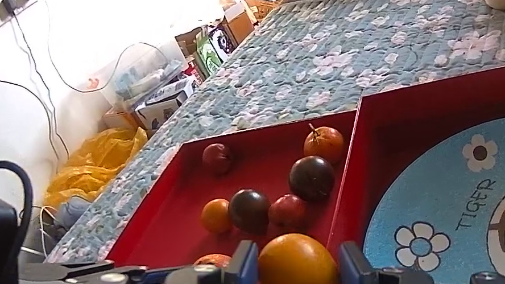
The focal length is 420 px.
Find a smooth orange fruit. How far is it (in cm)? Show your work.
Pixel: (214, 215)
Edge pixels: (213, 199), (217, 233)
Size in pixels = √((217 - 213)² + (233 - 199)²) = 34 px
Real size ≈ 3.1 cm
Distance = focal length × real size / size in pixels = 420 × 3.1 / 34 = 38.3 cm
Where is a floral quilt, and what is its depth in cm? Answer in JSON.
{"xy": [312, 58], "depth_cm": 62.4}
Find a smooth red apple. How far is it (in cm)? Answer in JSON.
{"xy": [218, 159], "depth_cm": 45.8}
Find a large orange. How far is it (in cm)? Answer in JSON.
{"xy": [296, 271], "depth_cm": 13.6}
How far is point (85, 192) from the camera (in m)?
1.226
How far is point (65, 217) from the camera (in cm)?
108.3
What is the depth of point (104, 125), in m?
1.512
